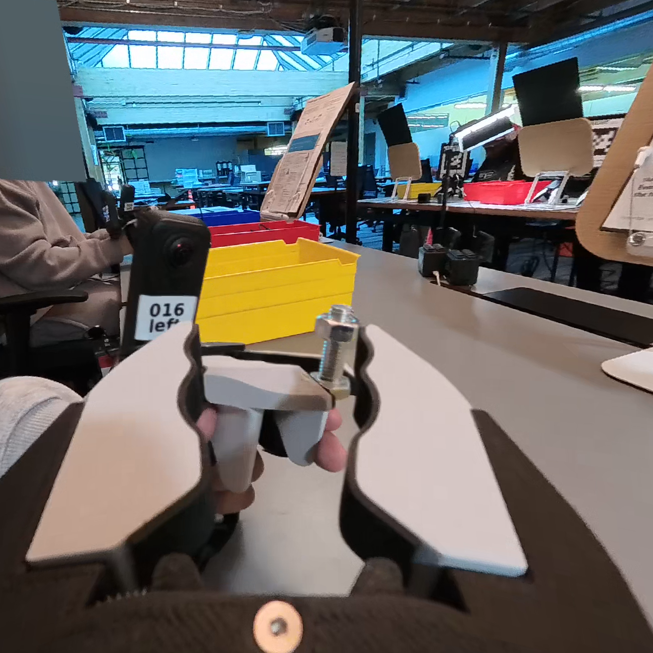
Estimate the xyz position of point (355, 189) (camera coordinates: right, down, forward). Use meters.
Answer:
(0.112, -0.592, 1.827)

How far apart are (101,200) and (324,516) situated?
7.021 ft

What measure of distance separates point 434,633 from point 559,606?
0.070 feet

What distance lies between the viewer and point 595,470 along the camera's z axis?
0.314m

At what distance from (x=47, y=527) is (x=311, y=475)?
0.259 metres

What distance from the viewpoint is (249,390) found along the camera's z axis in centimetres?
15.6

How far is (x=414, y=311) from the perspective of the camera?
671mm

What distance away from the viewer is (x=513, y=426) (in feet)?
1.205

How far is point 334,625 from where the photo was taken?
0.049m

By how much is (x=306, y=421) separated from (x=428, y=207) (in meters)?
2.601

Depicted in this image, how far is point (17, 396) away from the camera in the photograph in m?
0.239

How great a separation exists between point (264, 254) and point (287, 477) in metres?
0.494

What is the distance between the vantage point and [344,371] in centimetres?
17.2

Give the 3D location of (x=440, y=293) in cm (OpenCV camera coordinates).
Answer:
(19.9, -5.7, 75.9)

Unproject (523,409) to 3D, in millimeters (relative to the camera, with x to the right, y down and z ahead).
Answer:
(179, 77, 394)

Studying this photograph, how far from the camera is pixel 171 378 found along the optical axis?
9.5cm

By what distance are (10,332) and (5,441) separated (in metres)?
0.856

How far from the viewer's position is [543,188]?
2.325 meters
